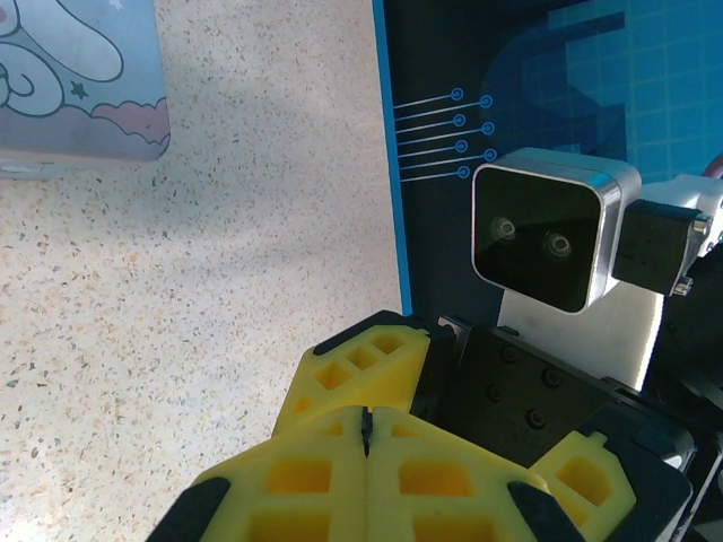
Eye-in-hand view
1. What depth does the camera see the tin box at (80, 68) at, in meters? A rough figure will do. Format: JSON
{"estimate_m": 0.15}
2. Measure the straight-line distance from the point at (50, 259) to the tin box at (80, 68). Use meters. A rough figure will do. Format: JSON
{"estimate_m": 0.10}
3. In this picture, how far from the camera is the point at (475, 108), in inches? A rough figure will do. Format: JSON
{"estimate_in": 24}
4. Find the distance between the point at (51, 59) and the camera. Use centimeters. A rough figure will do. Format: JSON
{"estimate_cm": 14}
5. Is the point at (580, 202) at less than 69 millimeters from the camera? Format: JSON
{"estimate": false}
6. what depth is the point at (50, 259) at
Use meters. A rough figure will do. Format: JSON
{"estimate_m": 0.21}
